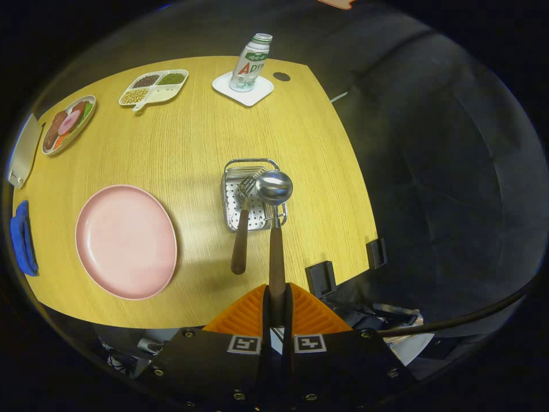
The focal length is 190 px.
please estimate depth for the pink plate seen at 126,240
0.229 metres
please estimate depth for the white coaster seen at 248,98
0.389 metres
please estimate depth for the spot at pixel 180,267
0.259 metres
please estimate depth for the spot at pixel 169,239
0.250 metres
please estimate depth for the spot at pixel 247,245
0.307 metres
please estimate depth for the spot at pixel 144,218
0.247 metres
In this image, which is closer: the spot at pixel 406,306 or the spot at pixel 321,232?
the spot at pixel 321,232
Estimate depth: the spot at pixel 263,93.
0.409 metres
